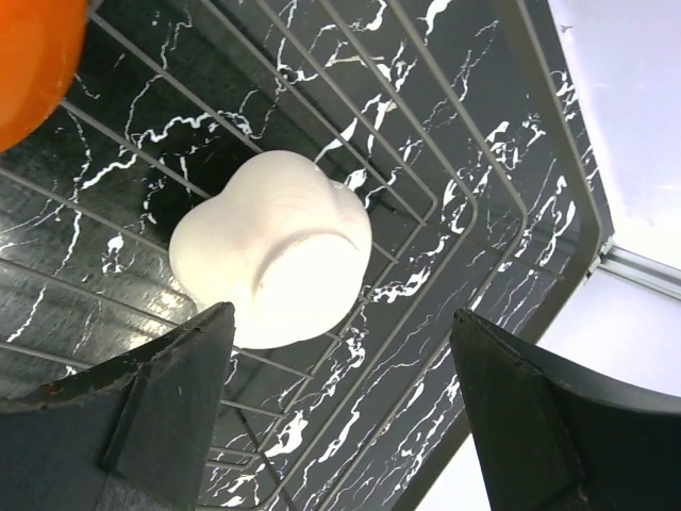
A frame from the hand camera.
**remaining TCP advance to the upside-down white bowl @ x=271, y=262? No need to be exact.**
2 cm ahead.

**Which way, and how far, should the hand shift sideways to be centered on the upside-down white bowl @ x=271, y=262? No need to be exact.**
3 cm left, approximately.

